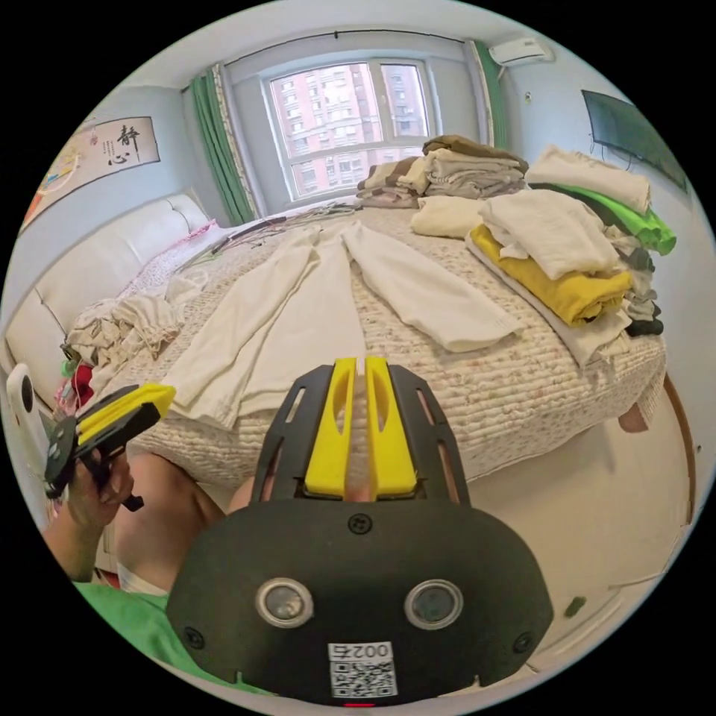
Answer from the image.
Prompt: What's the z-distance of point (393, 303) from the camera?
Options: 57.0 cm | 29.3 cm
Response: 29.3 cm

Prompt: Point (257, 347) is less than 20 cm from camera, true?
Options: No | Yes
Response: No

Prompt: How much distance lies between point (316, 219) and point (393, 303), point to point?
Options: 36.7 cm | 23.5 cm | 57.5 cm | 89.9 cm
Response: 89.9 cm

